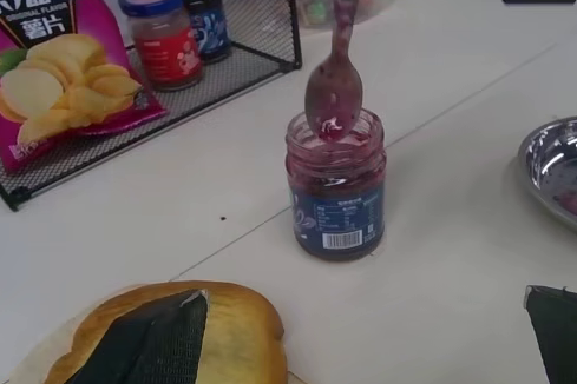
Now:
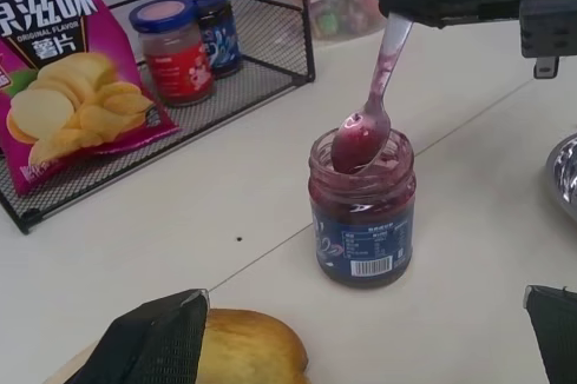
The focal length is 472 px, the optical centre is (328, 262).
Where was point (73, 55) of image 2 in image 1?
[62, 36]
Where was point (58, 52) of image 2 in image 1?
[47, 32]
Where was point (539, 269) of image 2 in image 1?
[507, 250]
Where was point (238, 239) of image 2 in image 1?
[222, 219]
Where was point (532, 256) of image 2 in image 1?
[502, 238]
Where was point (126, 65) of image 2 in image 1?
[115, 48]
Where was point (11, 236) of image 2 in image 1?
[0, 213]
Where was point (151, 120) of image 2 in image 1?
[139, 103]
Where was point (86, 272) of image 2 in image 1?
[74, 248]
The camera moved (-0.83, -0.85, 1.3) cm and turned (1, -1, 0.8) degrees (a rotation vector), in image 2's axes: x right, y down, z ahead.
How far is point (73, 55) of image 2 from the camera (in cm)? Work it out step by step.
Same point in image 1: (62, 36)
Lens distortion: small
Corrected for the turn = (62, 36) rotated by (-1, 1, -0.8) degrees = (72, 52)
Parallax in y = 52 − 55 = -3 px, too small to triangulate
Depth by eye ≈ 32.9 cm
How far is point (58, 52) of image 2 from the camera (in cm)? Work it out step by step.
Same point in image 1: (47, 32)
Lens distortion: small
Corrected for the turn = (47, 32) rotated by (-1, 1, -0.8) degrees = (57, 48)
Parallax in y = 48 − 52 = -4 px, too small to triangulate
Depth by eye ≈ 32.3 cm
